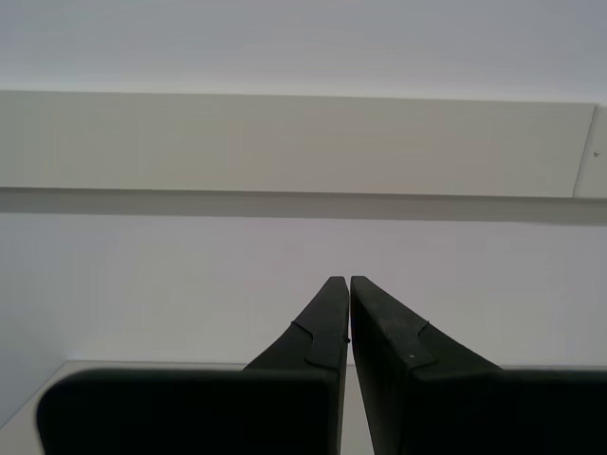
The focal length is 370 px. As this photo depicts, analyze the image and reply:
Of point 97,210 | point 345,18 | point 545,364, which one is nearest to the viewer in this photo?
point 345,18

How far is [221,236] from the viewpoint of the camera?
51.1 centimetres

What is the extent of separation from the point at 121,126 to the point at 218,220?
0.527ft

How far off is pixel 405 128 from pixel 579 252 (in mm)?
343

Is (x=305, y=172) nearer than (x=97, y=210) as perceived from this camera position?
Yes

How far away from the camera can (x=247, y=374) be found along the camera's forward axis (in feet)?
0.113

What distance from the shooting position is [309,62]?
0.438 metres

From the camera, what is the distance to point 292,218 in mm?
507

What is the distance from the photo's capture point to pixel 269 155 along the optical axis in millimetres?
444

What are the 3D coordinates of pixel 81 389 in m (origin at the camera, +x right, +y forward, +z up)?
(-0.021, 0.034, -0.015)

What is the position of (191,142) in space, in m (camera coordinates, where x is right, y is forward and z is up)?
(-0.140, 0.435, 0.104)

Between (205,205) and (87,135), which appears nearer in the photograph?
(87,135)

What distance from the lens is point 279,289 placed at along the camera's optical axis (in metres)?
0.542

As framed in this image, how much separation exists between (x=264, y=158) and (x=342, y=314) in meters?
0.387

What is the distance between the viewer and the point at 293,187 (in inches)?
18.04

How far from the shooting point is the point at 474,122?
44.3cm

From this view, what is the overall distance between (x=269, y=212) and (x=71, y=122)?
25.3cm

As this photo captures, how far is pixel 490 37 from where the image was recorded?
0.439m

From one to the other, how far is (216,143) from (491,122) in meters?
0.328

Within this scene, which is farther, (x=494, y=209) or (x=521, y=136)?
(x=494, y=209)

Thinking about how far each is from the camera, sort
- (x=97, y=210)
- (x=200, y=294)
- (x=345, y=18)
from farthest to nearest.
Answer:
(x=200, y=294), (x=97, y=210), (x=345, y=18)

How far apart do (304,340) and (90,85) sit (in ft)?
1.604

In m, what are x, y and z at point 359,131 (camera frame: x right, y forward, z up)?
(0.058, 0.440, 0.118)
